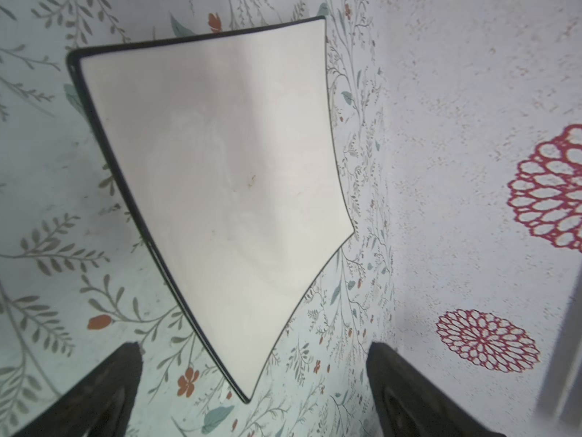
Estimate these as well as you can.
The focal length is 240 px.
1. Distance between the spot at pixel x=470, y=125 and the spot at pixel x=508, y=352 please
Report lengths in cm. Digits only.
48.2
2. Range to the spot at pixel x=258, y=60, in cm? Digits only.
17.9
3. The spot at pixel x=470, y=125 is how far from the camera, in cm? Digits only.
44.3
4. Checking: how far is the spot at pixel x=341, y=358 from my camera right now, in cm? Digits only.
39.1
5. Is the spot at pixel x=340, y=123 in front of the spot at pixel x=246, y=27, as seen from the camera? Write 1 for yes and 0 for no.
0
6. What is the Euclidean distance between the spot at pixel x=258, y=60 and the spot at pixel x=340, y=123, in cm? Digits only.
16.5
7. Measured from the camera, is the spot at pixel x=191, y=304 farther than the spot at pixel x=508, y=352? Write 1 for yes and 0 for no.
0
